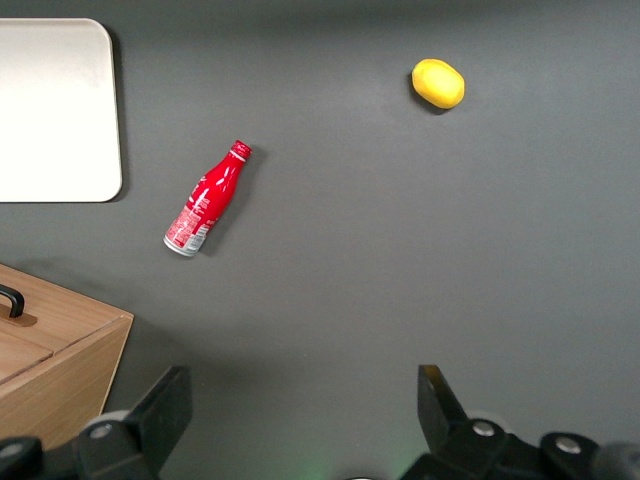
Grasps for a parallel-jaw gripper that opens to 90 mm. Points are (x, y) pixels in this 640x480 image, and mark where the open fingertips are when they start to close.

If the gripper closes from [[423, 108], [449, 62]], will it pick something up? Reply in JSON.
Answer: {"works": true}

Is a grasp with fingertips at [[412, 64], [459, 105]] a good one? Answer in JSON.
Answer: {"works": true}

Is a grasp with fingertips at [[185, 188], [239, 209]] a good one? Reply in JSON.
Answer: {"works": true}

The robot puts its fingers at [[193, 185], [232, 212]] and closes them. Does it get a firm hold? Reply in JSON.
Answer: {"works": true}

